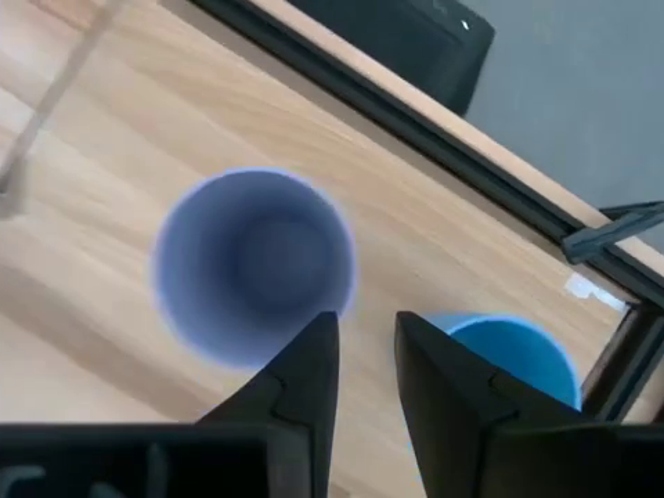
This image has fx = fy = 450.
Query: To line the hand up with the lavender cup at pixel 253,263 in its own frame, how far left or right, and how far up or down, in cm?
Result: Left by 6.0 cm and down by 5.4 cm
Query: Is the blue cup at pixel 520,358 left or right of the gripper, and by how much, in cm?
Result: Right by 8.4 cm
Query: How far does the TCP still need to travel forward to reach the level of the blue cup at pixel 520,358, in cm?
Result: 9.2 cm
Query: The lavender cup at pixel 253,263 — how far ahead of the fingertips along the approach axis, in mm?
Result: 173 mm
